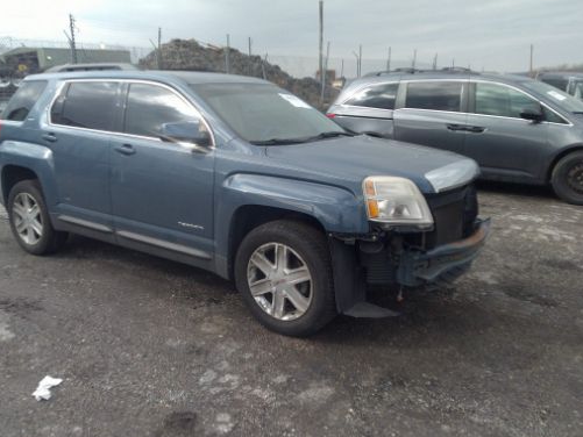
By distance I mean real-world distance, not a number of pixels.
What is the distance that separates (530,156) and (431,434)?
18.5ft

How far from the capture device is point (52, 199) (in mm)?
4770

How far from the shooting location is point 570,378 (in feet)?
10.4

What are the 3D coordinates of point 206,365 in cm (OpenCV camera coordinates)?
(-51, 88, 322)

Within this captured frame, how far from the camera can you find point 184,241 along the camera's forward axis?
3974mm

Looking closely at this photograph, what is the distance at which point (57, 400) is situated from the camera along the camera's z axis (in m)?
2.84

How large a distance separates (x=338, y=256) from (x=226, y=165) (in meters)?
1.02

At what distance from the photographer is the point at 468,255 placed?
3596 millimetres

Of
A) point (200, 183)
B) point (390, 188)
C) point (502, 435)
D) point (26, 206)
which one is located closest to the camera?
point (502, 435)

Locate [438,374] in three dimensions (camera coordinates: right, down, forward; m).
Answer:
(0.84, 0.90, 3.18)

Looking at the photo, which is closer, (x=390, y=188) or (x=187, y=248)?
(x=390, y=188)

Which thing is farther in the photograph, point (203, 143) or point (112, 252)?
point (112, 252)

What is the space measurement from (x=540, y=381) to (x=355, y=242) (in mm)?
1289

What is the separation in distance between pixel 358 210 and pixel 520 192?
5.80 meters

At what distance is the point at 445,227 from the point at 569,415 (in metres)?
1.22

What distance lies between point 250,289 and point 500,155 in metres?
5.16

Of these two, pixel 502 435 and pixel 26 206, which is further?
pixel 26 206

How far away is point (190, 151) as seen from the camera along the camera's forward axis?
12.6ft

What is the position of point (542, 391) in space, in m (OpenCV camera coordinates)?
(1.37, 0.95, 3.05)

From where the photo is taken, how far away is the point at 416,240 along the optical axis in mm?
3337

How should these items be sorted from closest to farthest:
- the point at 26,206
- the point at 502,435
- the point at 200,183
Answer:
the point at 502,435 → the point at 200,183 → the point at 26,206

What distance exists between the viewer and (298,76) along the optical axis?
22.7 meters

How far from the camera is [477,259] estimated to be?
5105 millimetres
